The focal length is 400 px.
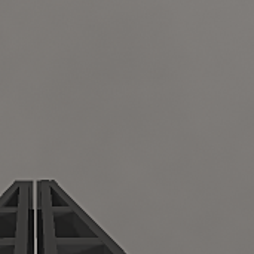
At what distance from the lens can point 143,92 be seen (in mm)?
182

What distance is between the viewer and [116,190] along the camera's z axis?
19.4 centimetres

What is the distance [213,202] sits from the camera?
0.674 ft

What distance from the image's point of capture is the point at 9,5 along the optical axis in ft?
0.519

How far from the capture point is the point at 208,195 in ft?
0.668
